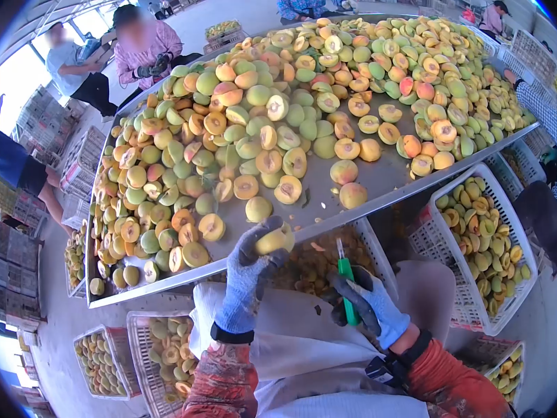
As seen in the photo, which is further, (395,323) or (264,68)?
(264,68)

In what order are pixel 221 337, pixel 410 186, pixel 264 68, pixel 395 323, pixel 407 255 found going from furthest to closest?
pixel 407 255
pixel 264 68
pixel 410 186
pixel 221 337
pixel 395 323

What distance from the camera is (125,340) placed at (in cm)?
63.1

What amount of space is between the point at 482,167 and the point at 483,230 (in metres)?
0.282

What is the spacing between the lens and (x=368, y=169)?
0.493m

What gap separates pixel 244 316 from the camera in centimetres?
27.3

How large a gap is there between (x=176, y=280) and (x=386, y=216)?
77.0 cm

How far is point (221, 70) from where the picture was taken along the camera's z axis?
45.8cm

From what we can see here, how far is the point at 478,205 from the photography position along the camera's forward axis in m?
0.481

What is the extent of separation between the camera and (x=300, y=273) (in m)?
0.640

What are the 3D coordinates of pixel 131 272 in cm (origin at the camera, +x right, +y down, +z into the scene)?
(-44.2, 18.4, 50.9)

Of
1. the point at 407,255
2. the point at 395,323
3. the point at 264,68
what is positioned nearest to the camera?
the point at 395,323

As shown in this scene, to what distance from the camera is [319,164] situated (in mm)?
508

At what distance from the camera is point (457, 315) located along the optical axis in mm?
505

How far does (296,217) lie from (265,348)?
0.948 ft

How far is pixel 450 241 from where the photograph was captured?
1.540 feet

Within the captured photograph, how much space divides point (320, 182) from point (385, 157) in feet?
0.605

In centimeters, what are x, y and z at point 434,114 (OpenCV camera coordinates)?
(40.4, -25.2, 40.6)

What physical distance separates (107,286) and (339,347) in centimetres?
75.3

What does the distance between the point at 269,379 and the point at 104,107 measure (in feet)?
9.539

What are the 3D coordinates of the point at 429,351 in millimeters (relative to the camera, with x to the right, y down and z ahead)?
(220, 208, 201)

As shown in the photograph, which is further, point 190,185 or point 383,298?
point 190,185
